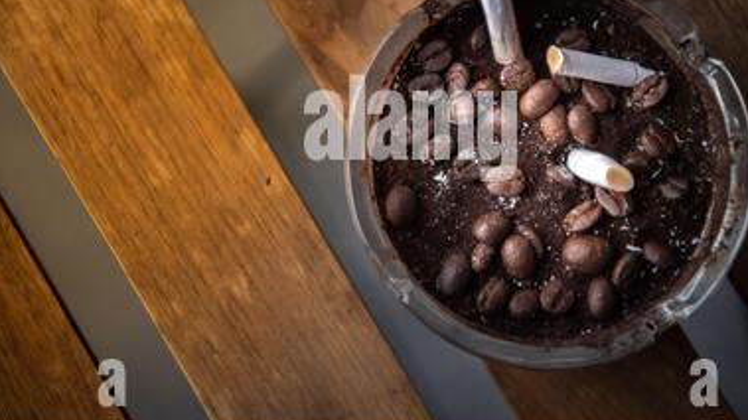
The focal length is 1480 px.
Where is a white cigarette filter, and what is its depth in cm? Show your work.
Location: (595, 68)
Endpoints: (547, 58), (652, 73)
Span in pixels = sqrt((652 - 547)^2 + (73 - 58)^2) = 106 px
Actual span ≈ 2.5 cm
Distance = focal length * actual span / span in pixels = 1480 * 2.5 / 106 = 34.9 cm
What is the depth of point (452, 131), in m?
0.36
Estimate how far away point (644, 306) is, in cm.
36.2
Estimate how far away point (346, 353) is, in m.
0.40
